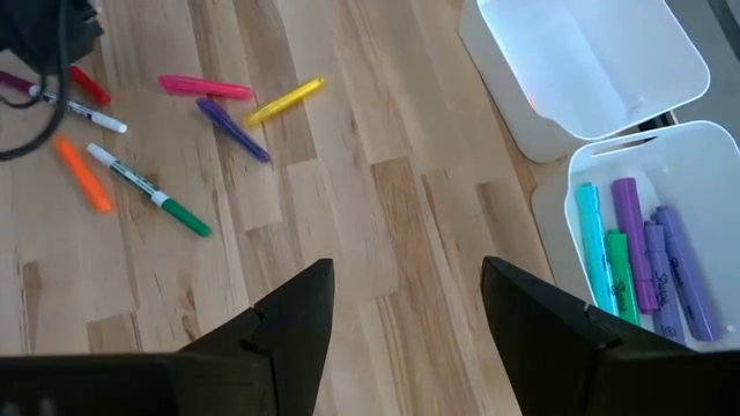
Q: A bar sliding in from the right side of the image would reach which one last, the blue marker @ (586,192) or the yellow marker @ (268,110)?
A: the yellow marker
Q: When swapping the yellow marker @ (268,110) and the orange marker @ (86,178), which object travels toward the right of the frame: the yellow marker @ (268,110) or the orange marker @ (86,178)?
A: the orange marker
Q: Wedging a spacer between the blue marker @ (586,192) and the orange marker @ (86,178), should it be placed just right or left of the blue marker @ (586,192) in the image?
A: left
